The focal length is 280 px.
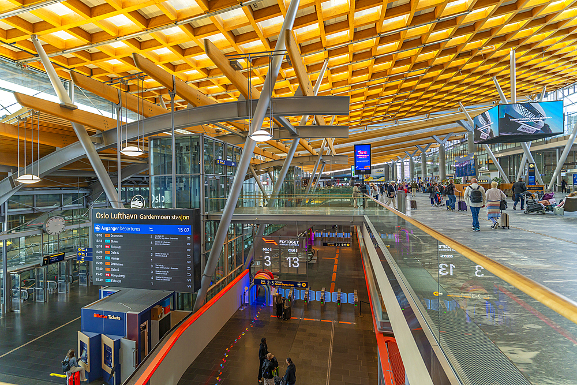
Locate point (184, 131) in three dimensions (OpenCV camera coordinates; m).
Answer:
(-6.99, -4.09, 19.20)

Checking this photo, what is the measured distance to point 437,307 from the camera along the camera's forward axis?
252cm

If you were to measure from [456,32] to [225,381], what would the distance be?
15638 millimetres

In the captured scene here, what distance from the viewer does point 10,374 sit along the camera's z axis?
9.70m

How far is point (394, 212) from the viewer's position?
5352 mm

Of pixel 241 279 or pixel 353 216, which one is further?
pixel 241 279

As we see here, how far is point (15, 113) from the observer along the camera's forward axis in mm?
9906

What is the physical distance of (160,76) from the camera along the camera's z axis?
8133 millimetres

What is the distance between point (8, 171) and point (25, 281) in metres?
7.01

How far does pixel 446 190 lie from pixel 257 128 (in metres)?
14.6

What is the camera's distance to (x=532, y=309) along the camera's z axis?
5.33 feet

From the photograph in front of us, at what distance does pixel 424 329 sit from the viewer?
289 centimetres

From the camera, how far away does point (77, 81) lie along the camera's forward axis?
26.7ft

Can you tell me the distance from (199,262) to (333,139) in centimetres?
2385

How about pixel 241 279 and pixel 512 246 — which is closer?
pixel 512 246

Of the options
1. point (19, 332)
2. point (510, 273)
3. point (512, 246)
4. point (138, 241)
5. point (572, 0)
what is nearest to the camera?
point (510, 273)

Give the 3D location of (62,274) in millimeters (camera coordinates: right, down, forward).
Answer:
(-14813, 5359, 18609)

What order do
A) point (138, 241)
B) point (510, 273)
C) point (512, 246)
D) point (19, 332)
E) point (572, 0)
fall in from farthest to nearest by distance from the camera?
point (19, 332) > point (572, 0) > point (138, 241) > point (512, 246) > point (510, 273)

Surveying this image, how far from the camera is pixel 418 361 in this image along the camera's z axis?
3.03 meters

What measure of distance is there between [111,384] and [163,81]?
10.2m

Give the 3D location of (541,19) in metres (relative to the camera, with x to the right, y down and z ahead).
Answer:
(10.43, -7.13, 11.73)

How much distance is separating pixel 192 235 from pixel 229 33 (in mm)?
6181

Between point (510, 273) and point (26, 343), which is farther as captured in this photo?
point (26, 343)
